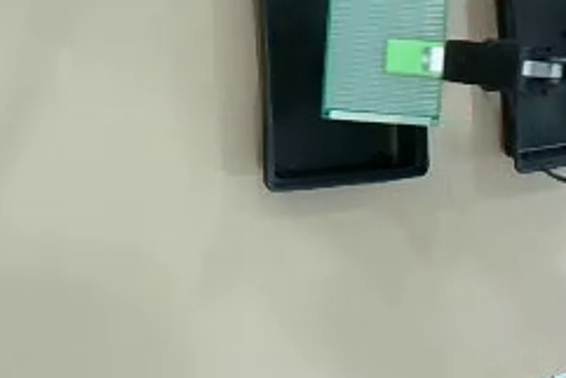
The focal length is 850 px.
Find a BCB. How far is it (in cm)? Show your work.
Pixel: (383, 31)
Opposite edges: (327, 30), (444, 37)
Size in the image = sqrt((444 - 327)^2 + (37 - 30)^2) = 117 px
Actual size: about 7.8 cm
Distance from the camera = focal length * actual size / size in the image = 850 * 7.8 / 117 = 56.7 cm
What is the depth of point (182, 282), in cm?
59.6
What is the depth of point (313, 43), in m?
0.625
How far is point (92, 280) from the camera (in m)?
0.566
